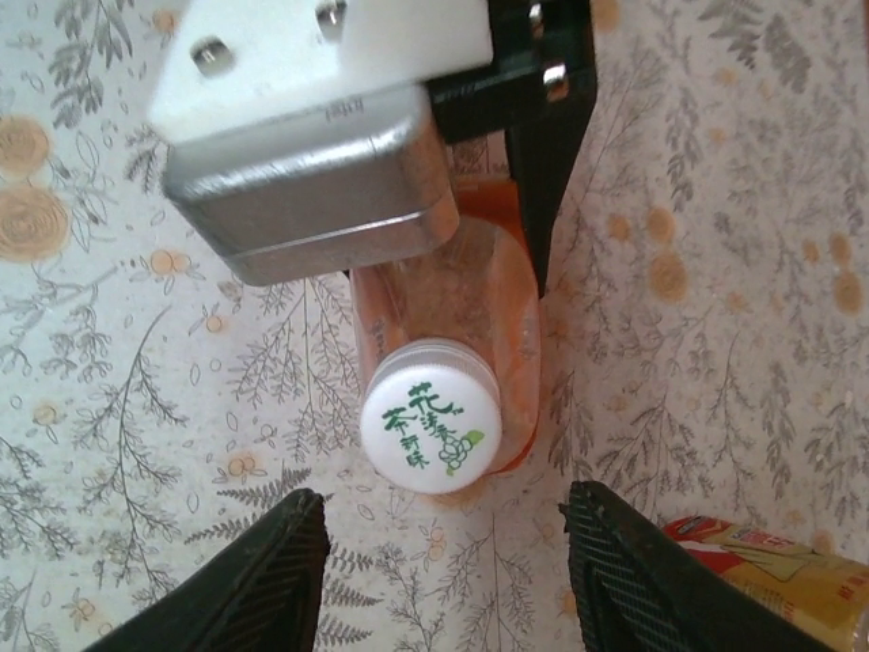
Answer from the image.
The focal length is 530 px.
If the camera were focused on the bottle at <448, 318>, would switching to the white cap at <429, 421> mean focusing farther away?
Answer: No
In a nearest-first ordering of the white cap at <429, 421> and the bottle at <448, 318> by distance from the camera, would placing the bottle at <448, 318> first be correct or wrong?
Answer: Wrong
